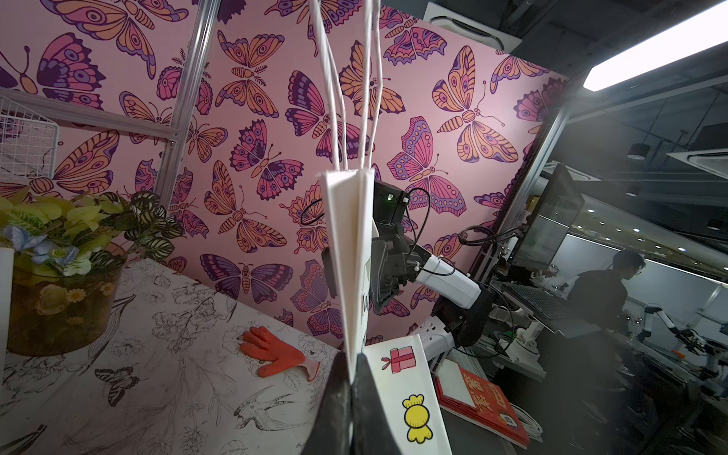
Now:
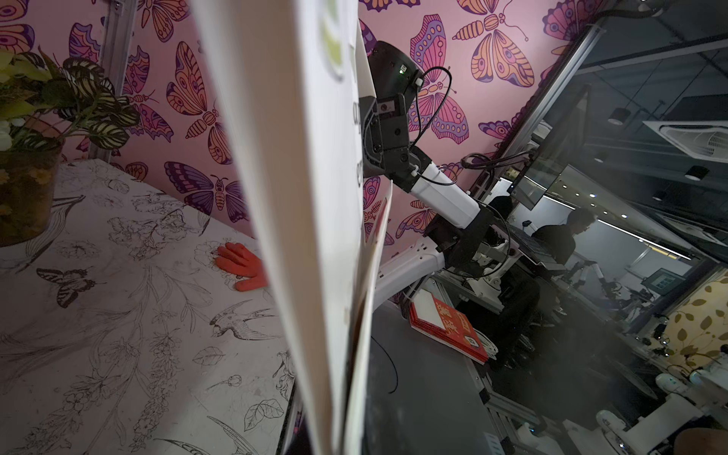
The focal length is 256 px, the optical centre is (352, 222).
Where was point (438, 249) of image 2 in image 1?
[446, 329]
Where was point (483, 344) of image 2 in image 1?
[523, 423]
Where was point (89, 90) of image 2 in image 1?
[148, 218]
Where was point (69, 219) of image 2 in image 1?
[123, 319]
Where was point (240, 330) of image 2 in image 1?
[261, 420]
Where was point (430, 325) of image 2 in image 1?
[458, 403]
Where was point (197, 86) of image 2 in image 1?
[229, 191]
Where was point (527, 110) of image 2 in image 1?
[517, 181]
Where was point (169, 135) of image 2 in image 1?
[205, 232]
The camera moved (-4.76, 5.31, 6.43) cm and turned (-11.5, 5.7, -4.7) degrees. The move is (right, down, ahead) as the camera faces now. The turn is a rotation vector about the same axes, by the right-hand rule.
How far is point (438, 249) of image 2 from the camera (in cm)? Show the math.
In image 1: (446, 329)
Lens distortion: small
With the camera's turn undone = (446, 329) rotated by (11.5, -5.7, 4.7) degrees = (407, 276)
Parallax in x = 407 - 438 = -31 px
Pixels from centre = 407 - 352 = 55 px
Depth = (focal length · move right - pixels from centre · move ahead) / parallax = (256 · (-4.76) - 55 · 6.43) / (-31) = (-1218.56 - 353.65) / (-31) = -1572.21 / (-31) = 50.7 cm
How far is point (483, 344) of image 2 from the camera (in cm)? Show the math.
In image 1: (523, 423)
Lens distortion: small, but non-square pixels can throw off triangulation
Depth ≈ 86.2 cm
